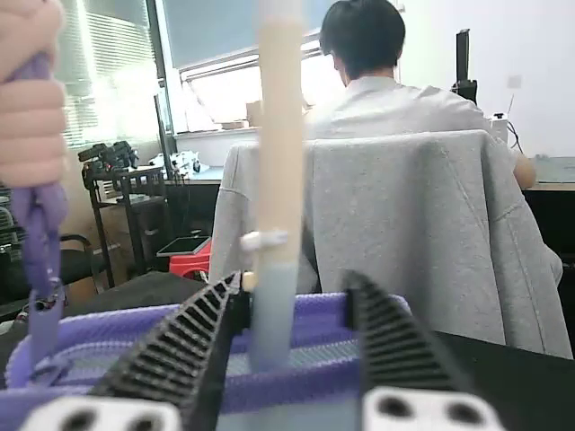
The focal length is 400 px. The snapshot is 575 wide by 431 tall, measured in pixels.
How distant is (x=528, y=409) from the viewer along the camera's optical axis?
1.096ft

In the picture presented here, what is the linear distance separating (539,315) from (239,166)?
1.788 feet

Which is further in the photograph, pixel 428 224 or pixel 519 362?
pixel 428 224

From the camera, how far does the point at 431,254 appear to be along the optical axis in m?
0.61

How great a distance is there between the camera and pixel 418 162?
1.990 ft

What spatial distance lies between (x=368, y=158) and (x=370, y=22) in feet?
1.29

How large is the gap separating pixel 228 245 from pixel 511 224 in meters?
0.48

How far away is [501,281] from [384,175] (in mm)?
228

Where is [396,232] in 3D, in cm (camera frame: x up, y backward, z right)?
(-2.6, -63.4, 16.0)

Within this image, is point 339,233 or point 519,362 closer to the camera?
point 519,362

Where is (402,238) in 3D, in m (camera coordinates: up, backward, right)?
(-0.035, -0.631, 0.169)

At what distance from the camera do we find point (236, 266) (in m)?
0.79

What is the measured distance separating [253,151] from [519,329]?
521 millimetres

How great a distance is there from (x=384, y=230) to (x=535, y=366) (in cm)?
29.7

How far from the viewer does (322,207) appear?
69.3cm

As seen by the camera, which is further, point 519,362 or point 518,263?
point 518,263

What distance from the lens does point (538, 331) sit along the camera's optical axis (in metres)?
0.57

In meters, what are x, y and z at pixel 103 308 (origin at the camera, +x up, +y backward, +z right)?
(-0.145, -0.636, -0.299)

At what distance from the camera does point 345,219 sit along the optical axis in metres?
0.67

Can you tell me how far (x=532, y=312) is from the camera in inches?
22.66

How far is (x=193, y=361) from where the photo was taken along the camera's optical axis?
0.09m
